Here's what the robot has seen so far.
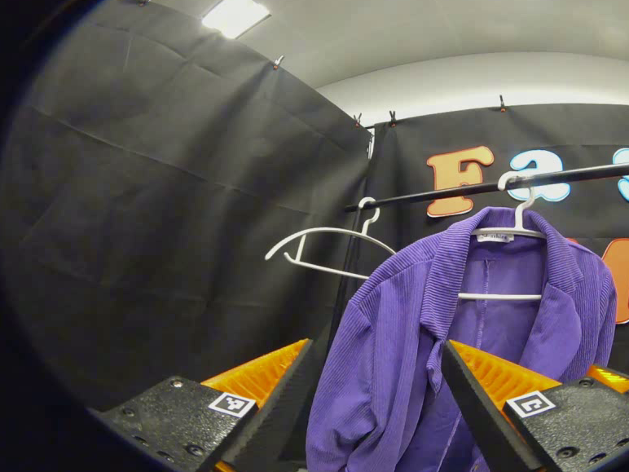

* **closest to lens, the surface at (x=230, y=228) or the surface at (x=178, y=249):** The surface at (x=178, y=249).
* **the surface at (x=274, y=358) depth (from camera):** 13 cm.
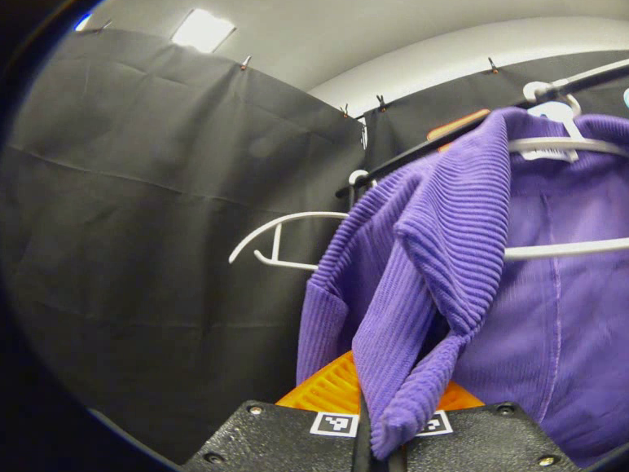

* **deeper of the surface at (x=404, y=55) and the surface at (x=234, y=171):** The surface at (x=404, y=55).
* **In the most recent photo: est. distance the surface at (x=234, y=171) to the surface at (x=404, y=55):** 211 cm.
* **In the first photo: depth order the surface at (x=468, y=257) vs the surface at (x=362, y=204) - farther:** The surface at (x=362, y=204).
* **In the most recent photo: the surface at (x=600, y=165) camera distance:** 10 cm.
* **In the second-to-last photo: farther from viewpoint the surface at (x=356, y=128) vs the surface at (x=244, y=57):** The surface at (x=356, y=128).
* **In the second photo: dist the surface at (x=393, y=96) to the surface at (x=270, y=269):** 102 cm.
